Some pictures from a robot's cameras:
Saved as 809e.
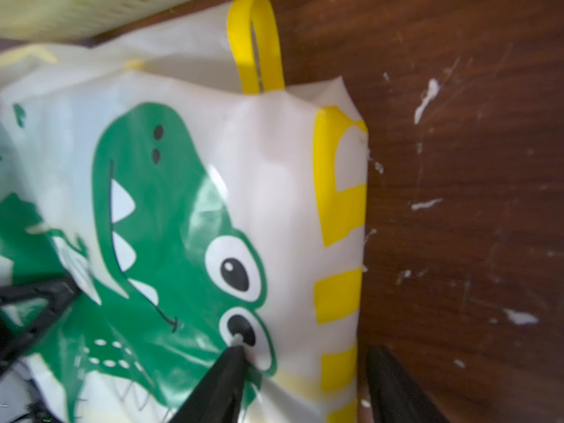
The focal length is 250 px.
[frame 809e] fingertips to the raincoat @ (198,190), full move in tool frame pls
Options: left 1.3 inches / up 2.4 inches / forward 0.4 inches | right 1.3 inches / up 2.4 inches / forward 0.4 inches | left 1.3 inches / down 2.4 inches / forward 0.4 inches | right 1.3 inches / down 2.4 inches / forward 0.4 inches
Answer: left 1.3 inches / up 2.4 inches / forward 0.4 inches
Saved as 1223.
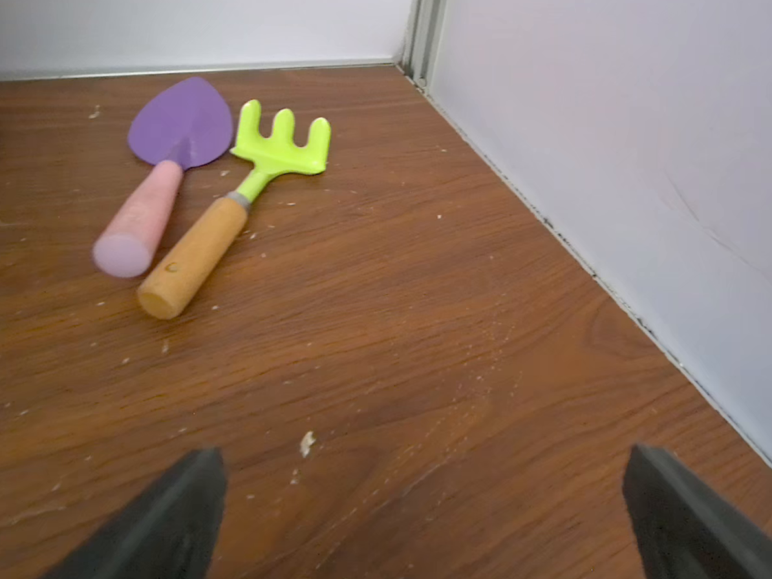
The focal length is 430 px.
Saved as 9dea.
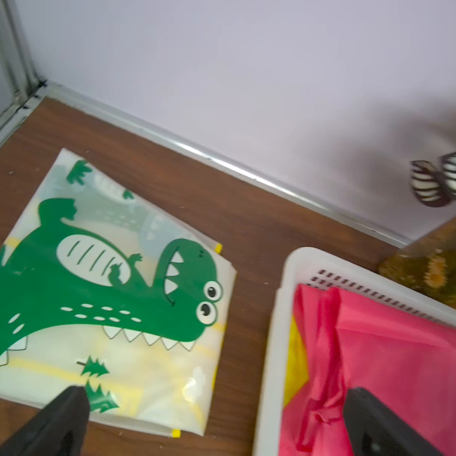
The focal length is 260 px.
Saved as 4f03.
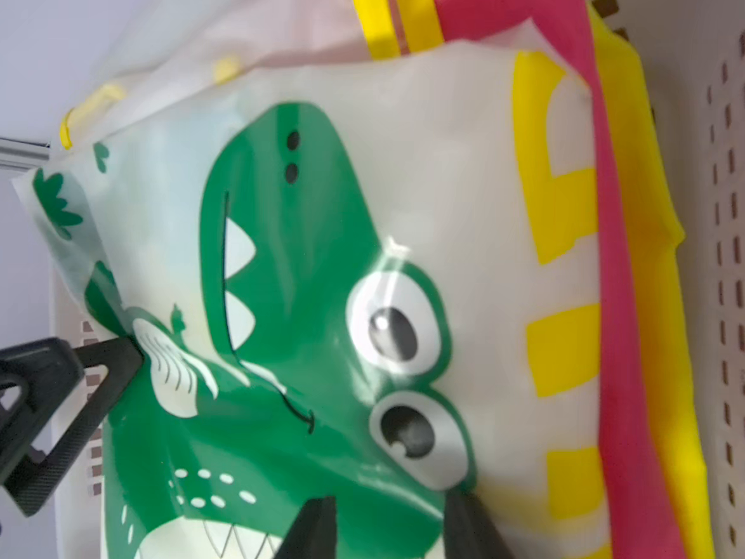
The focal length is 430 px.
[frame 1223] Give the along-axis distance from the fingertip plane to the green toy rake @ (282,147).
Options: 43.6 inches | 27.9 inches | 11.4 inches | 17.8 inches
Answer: 11.4 inches
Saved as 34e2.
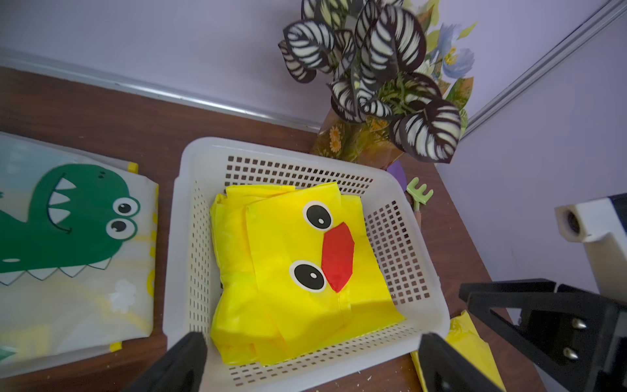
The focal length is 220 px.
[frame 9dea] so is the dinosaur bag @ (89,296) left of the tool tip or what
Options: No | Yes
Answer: Yes
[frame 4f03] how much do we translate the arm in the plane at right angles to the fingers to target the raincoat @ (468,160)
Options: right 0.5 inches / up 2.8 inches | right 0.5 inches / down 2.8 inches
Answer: right 0.5 inches / up 2.8 inches
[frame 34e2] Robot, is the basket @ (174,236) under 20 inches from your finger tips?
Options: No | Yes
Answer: Yes
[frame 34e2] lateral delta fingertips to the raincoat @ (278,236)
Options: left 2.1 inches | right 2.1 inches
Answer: left 2.1 inches
